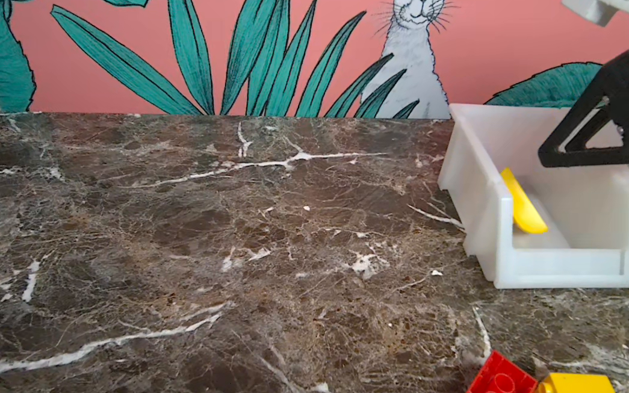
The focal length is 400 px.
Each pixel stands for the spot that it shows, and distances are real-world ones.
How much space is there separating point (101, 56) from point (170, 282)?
0.316 meters

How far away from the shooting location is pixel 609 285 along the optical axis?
312 mm

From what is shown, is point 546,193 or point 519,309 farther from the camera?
point 546,193

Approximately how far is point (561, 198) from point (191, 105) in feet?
1.479

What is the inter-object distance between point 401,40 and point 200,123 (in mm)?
274

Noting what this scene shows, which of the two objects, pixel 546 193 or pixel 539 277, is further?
pixel 546 193

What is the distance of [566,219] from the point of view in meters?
0.386

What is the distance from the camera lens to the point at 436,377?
0.904 ft

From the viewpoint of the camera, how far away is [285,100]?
22.03 inches

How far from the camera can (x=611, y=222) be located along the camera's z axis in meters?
0.330

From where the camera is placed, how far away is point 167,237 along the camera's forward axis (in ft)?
1.186

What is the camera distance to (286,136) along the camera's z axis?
1.622 feet

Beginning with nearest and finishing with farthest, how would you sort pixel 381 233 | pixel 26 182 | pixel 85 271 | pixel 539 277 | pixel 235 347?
pixel 235 347 < pixel 539 277 < pixel 85 271 < pixel 381 233 < pixel 26 182

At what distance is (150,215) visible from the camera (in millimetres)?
381

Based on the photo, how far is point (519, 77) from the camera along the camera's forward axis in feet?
1.881

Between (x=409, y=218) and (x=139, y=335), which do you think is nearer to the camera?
(x=139, y=335)

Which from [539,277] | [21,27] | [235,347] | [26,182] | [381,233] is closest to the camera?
[235,347]

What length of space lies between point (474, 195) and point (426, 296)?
0.097 metres

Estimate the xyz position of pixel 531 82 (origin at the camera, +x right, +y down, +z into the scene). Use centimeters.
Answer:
(31.4, -15.3, 58.0)

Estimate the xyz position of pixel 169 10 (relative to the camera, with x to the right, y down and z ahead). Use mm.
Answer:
(-166, -199, 483)

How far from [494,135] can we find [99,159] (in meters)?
0.418

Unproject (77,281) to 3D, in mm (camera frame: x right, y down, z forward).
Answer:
(-184, 63, 321)

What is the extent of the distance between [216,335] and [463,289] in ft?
0.667
